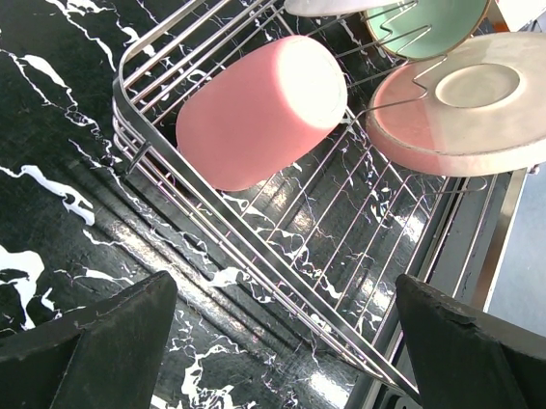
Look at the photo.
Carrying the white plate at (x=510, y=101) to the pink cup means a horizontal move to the left in the frame.
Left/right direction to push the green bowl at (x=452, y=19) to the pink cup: left.
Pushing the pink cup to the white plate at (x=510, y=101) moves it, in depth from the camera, farther
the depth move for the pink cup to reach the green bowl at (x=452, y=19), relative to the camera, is farther
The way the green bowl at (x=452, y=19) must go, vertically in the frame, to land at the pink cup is down.
